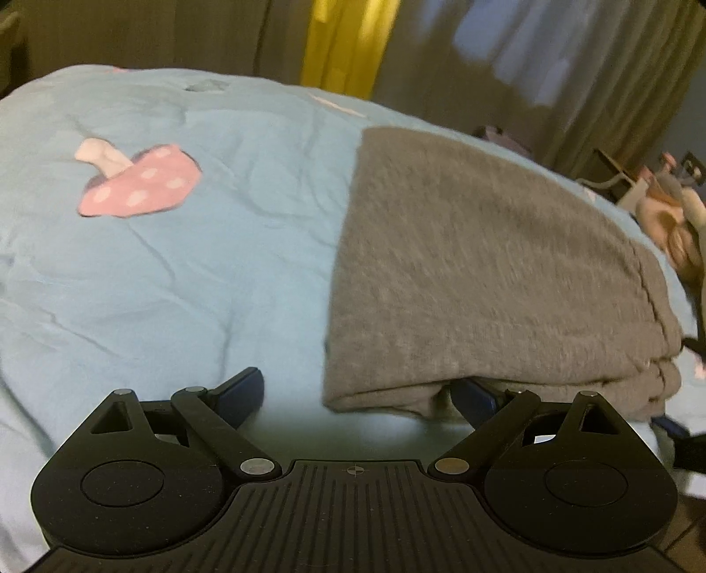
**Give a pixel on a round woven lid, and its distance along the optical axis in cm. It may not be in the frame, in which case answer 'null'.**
null

**The spot at (534, 150): less than 290 cm from camera? Yes or no?**
yes

**Give a pixel on the folded grey knit pants, and its distance along the optical axis in cm. It may not be in the frame, in which case answer 'null'.**
(486, 273), 20.7 cm

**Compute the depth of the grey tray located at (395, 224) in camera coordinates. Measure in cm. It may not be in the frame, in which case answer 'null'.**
null

